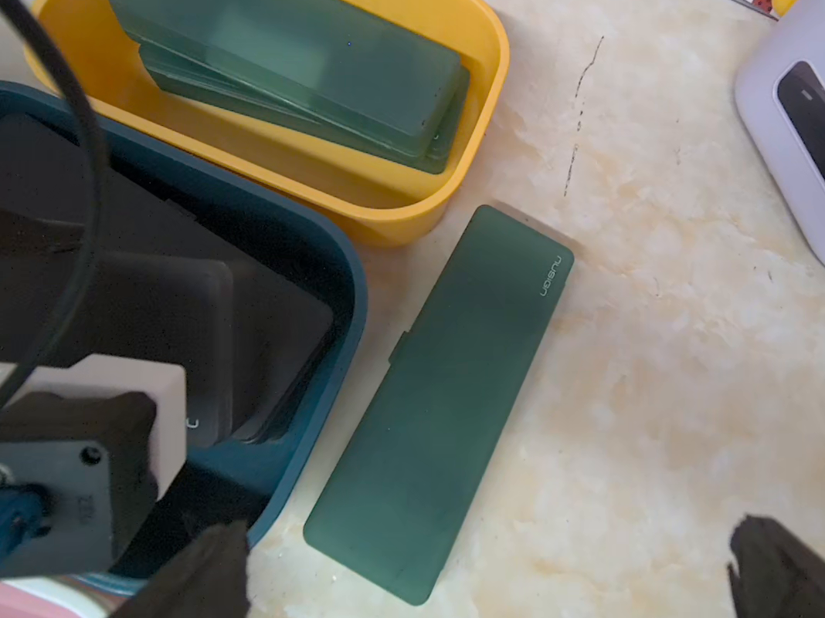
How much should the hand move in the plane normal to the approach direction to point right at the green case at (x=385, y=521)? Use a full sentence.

To line the gripper up with the green case at (x=385, y=521) in its own frame, it should move 5.1 cm to the left and 13.0 cm down.

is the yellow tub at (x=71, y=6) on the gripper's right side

Nope

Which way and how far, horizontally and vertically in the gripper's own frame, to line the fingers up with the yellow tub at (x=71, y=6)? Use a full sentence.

The sideways and vertical offset from the gripper's axis to the yellow tub at (x=71, y=6) is 23.9 cm to the left and 8.1 cm up.

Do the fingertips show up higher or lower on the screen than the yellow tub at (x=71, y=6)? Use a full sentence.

The fingertips are lower in the image.

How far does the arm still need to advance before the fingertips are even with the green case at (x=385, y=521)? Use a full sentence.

For the fingertips to be even with the green case at (x=385, y=521), the arm must advance 11.5 cm.

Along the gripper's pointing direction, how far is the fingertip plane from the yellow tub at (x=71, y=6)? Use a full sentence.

The fingertips would draw even with the yellow tub at (x=71, y=6) after a forward move of 26.3 cm.

